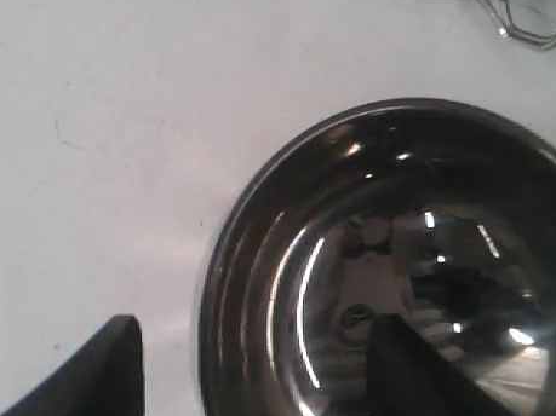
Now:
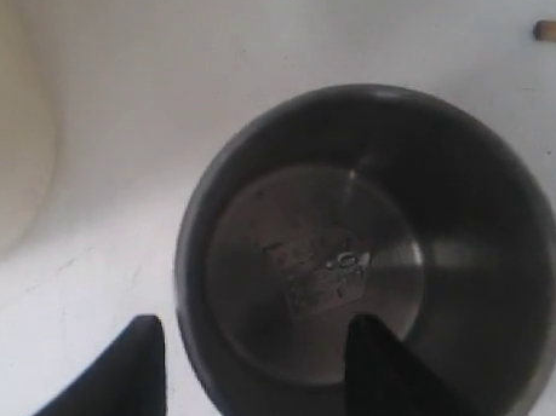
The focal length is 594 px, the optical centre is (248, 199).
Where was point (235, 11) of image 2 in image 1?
out of view
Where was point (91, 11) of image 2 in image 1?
out of view
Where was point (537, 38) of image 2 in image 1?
out of view
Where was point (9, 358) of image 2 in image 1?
out of view
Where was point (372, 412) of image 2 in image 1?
on the gripper
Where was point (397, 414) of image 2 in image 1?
on the gripper
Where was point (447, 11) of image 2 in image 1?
out of view
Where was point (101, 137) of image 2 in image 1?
out of view
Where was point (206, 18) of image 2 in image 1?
out of view
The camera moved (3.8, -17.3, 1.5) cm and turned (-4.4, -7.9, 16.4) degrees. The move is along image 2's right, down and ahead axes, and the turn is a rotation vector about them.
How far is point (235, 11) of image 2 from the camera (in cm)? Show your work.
In image 1: out of view, so can't triangulate
Depth: about 21.5 cm
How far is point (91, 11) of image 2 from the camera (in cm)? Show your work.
In image 1: out of view, so can't triangulate
Depth: about 21.1 cm
